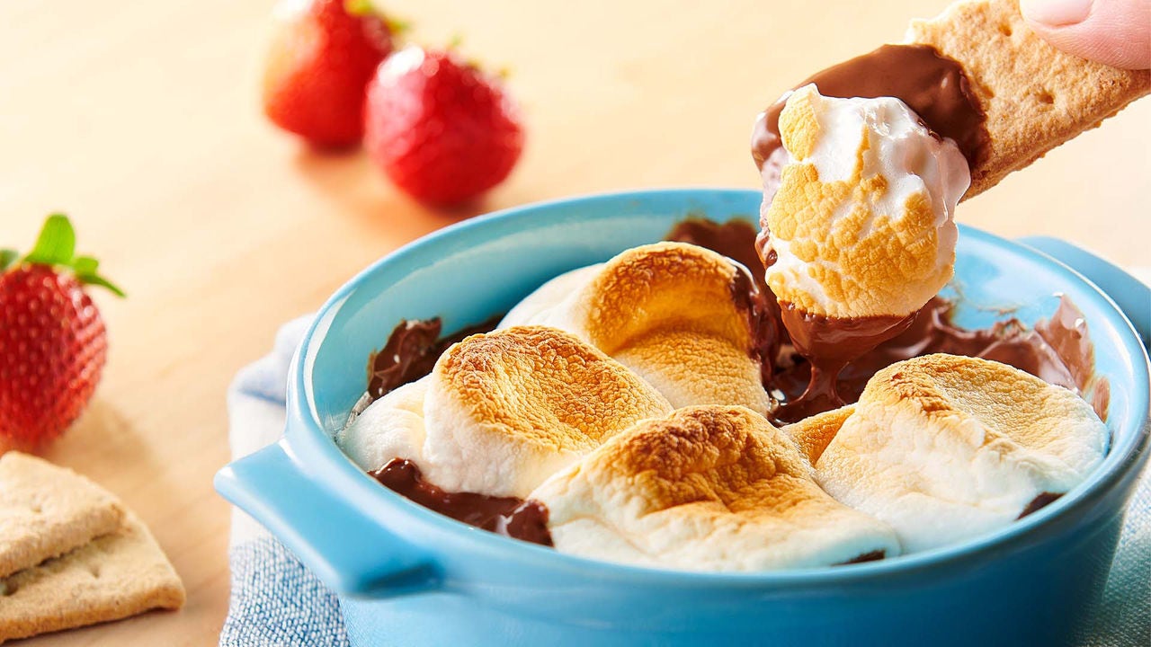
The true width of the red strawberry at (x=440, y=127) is 0.028 m.
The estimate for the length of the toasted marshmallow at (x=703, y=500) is 0.043 m.
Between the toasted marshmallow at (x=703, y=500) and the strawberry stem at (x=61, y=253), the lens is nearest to the toasted marshmallow.
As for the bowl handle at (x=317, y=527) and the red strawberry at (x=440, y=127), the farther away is the red strawberry.
